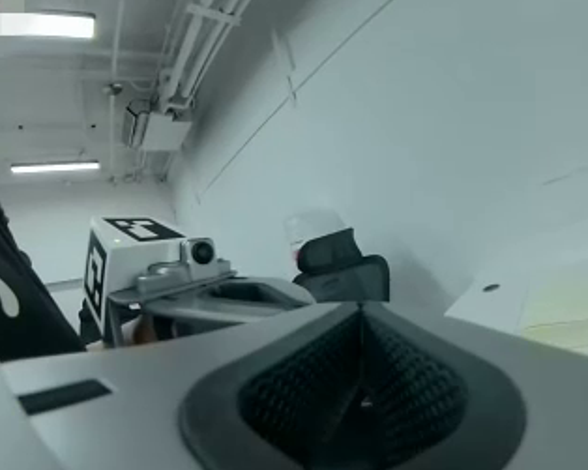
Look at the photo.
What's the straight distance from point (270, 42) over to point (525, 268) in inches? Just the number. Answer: 90.4
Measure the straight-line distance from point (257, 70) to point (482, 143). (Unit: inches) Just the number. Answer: 77.9
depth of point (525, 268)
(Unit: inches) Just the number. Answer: 34.1
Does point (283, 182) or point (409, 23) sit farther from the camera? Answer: point (283, 182)
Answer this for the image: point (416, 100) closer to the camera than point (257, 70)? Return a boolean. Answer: True
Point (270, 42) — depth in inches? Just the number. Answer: 77.3
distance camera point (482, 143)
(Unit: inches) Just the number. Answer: 35.1
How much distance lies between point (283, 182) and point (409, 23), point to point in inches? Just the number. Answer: 55.0
